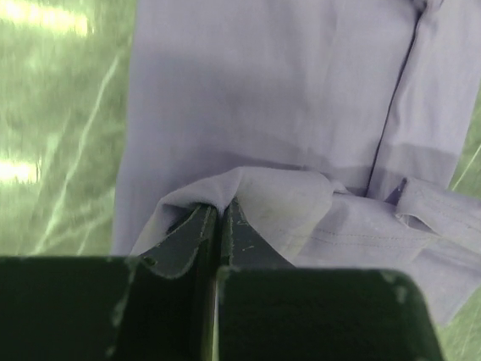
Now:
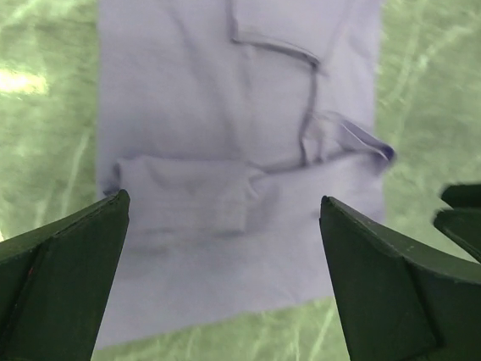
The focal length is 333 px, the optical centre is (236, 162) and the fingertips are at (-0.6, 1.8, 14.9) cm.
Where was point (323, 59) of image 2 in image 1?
[437, 1]
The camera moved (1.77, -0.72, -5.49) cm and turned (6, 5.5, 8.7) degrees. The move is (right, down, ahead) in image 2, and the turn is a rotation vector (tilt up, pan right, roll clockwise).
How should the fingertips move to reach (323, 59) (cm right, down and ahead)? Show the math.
Same point in image 1: (437, 1)
Lens distortion: small
With the camera's turn undone = (437, 1) rotated by (-6, -5.5, -8.7) degrees = (367, 25)
Shift in x = 367 - 323 = 44 px
Pixels from centre = 367 - 236 = 131 px
Depth = (focal length * move right - pixels from centre * move ahead) / shift = (333 * 1.77 - 131 * (-5.49)) / 44 = (589.41 - (-719.19)) / 44 = 1308.6 / 44 = 29.7 cm
Right of the camera = (x - centre x) * depth / focal length = (323 - 236) * 29.7 / 333 = 7.8 cm
Down from the camera = (y - centre y) * depth / focal length = (59 - 162) * 29.7 / 333 = -9.2 cm
Offset = (right, down, depth) - fingertips = (7.8, -9.2, 29.7) - (-0.6, 1.8, 14.9) = (8.4, -11.0, 14.8) cm
Between the fingers? no
